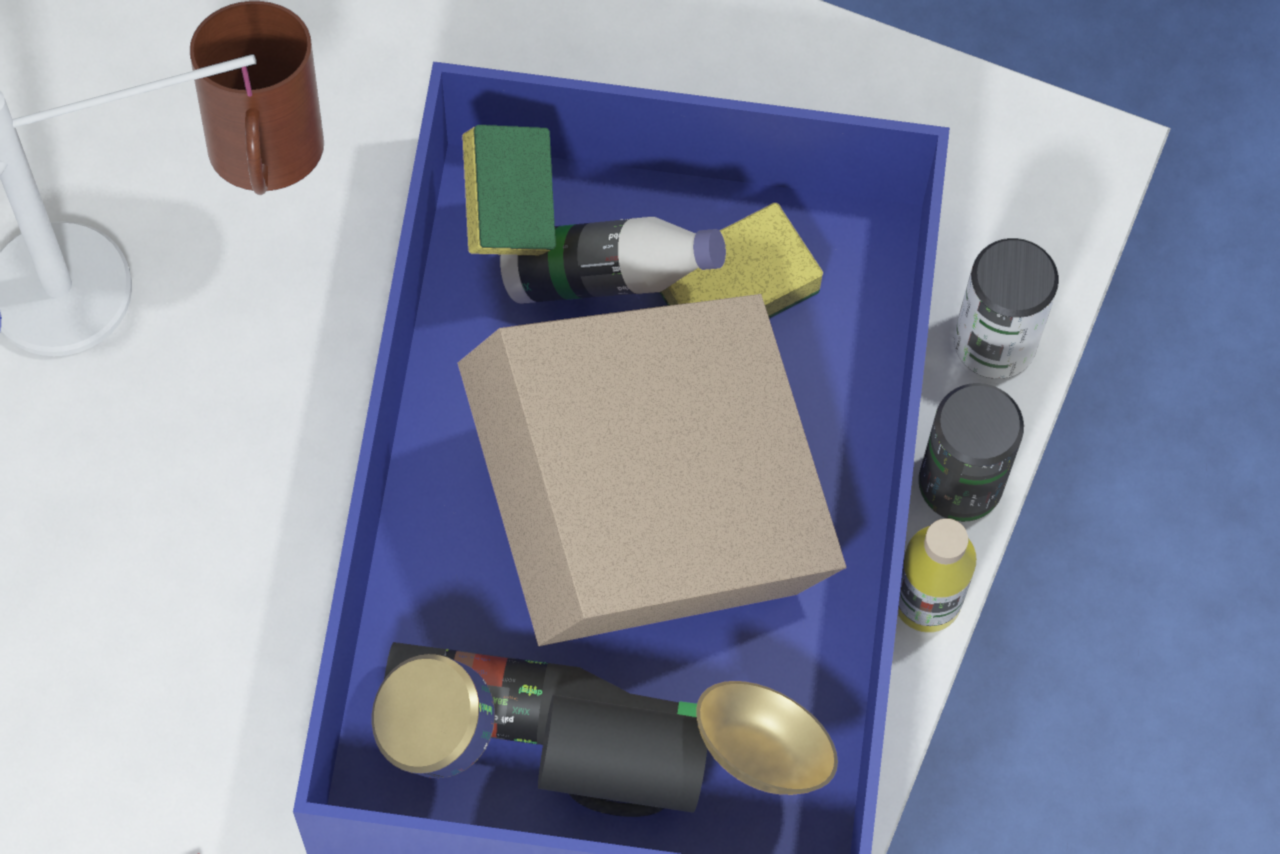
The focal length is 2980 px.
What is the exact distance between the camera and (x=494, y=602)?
2243mm

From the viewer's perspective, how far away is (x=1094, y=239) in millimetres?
2373

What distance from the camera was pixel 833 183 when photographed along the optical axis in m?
2.37

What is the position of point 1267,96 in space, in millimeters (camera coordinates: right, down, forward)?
(661, -348, 3134)

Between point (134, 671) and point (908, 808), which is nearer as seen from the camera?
point (134, 671)

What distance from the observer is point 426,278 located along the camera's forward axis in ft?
7.70

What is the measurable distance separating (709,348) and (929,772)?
0.79 metres

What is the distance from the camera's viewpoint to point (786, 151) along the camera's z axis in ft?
7.64

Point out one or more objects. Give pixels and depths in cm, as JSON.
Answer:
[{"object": "can", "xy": [1005, 307], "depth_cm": 221.4}]

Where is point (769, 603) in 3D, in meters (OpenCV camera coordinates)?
(0.098, 0.133, 2.246)

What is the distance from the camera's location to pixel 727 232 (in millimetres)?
2328

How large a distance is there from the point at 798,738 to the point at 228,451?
1.644ft

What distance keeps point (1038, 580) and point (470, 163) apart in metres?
0.92

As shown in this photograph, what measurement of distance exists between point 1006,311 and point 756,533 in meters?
0.26

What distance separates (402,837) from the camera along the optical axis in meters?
2.08

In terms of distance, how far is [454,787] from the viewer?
218.6 centimetres

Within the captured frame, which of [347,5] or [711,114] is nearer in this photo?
[711,114]

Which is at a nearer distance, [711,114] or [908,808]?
[711,114]
